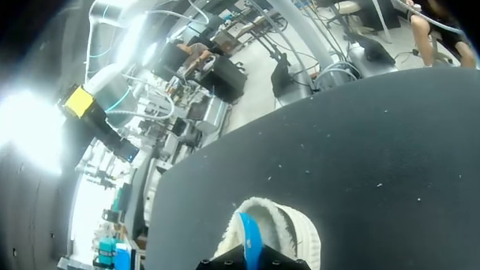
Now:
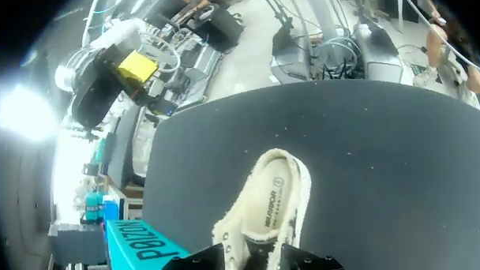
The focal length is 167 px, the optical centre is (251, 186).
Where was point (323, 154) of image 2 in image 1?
[336, 191]
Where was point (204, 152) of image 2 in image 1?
[193, 206]
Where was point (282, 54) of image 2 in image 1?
[284, 93]
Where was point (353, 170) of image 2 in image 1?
[385, 206]
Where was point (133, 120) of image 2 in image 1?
[144, 171]
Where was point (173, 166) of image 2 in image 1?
[168, 222]
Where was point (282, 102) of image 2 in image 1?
[273, 131]
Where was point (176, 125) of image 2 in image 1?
[174, 176]
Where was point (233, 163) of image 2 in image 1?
[221, 218]
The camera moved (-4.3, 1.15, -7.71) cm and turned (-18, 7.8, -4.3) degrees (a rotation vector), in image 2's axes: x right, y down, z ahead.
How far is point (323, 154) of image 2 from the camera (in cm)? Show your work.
In image 1: (336, 191)
Lens distortion: too large to triangulate
Depth by eye ≈ 21.9 cm
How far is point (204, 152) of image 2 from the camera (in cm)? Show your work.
In image 1: (193, 206)
Lens distortion: small
With the camera's turn undone = (193, 206) rotated by (18, -7.8, 4.3) degrees = (165, 147)
Disparity in x = 165 - 204 = -39 px
Pixels from centre = 165 - 251 = -86 px
Depth = (focal length · move right - pixels from centre · move ahead) / disparity = (167 · (-4.3) - (-86) · (-7.71)) / (-39) = (-718.1 - 663.06) / (-39) = -1381.16 / (-39) = 35.4 cm
